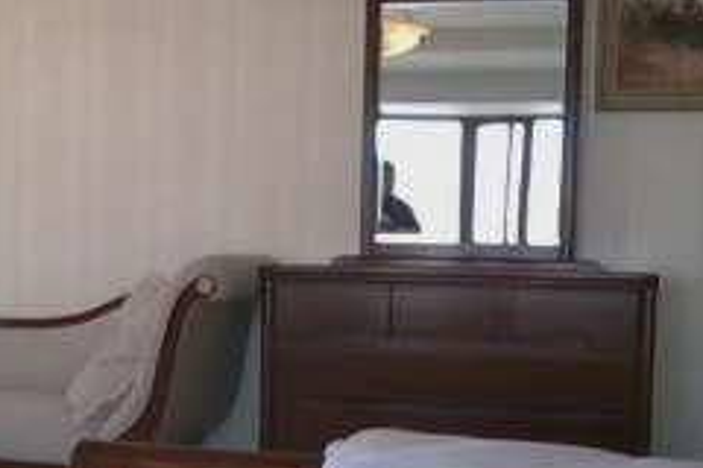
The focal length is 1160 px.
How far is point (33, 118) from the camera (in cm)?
408.2
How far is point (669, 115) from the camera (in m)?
3.606
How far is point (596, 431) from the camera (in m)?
3.272
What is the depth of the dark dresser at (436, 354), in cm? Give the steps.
Actual size ≈ 112.6 cm
Edges: (261, 353), (651, 356)
Apparent size = √((651 − 261)² + (356 − 353)²) = 390 px
Depth = focal length × actual size / apparent size = 1160 × 112.6 / 390 = 334.9 cm
